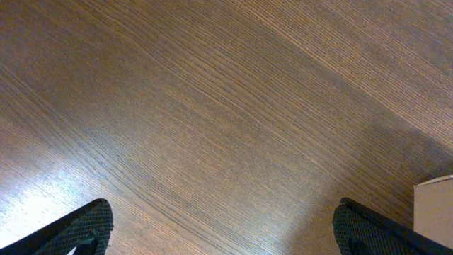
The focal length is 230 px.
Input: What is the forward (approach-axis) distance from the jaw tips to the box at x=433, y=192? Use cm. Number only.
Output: 11.6
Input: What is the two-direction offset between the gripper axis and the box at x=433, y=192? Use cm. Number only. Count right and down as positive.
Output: (21.8, 9.5)
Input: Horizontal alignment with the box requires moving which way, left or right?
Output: right
